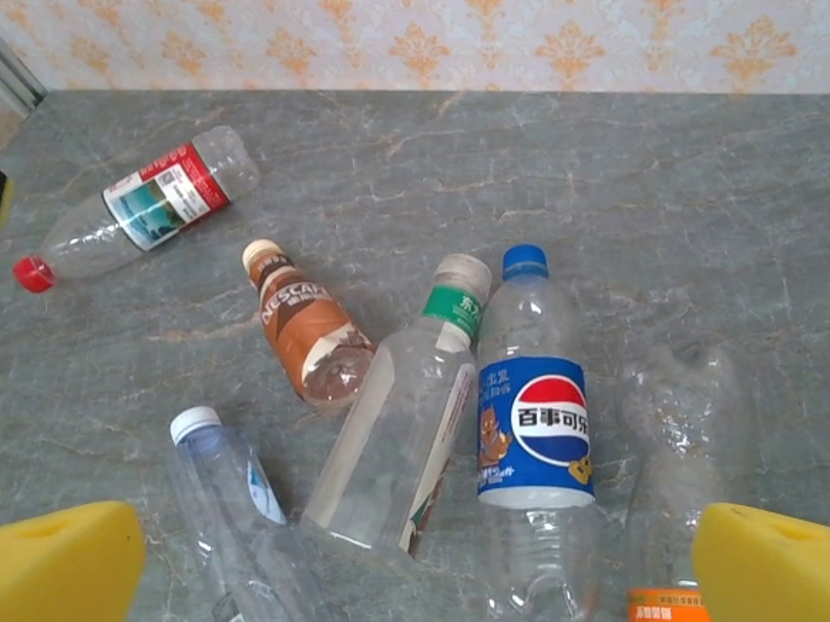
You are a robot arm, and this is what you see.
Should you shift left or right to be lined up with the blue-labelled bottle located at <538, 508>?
The answer is right.
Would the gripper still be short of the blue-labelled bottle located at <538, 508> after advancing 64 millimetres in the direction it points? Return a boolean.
True
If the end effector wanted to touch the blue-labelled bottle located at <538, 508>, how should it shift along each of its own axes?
Shift 63 millimetres right, 139 millimetres down and 145 millimetres forward.
